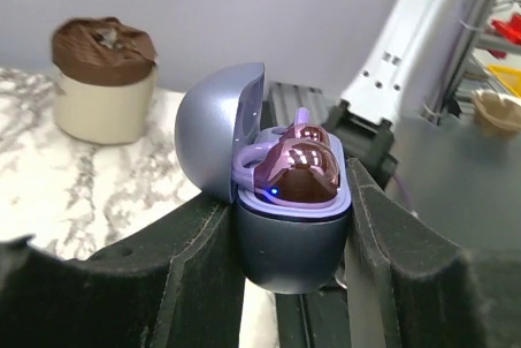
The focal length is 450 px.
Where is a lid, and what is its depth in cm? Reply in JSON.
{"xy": [219, 113], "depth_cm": 9.4}
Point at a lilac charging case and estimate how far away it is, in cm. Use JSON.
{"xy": [291, 247], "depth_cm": 9.5}
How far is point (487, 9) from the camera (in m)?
0.72
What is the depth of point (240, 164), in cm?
10.2
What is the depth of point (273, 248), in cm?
9.6
